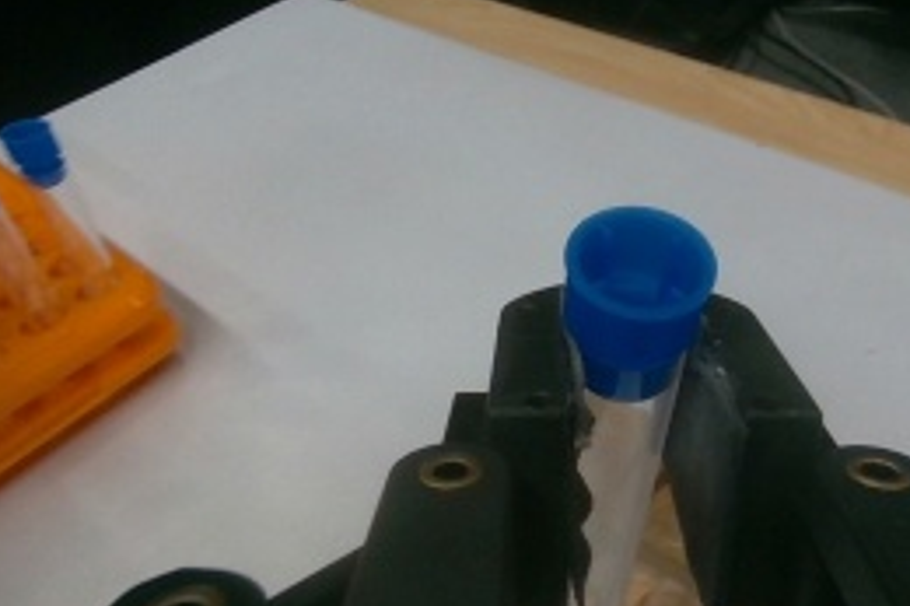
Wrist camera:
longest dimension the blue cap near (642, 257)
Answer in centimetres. 1.9
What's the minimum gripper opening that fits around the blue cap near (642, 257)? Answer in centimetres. 1.3
